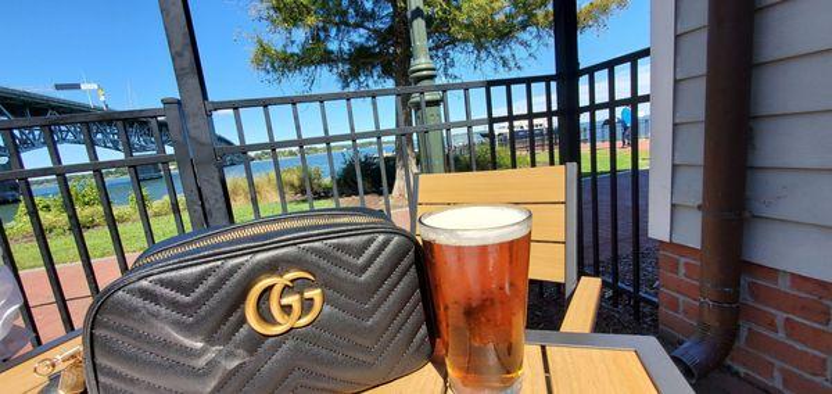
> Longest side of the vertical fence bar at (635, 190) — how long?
about 0.85 metres
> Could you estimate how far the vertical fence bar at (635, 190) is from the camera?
about 1.46 metres
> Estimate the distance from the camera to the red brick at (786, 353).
about 0.98 metres
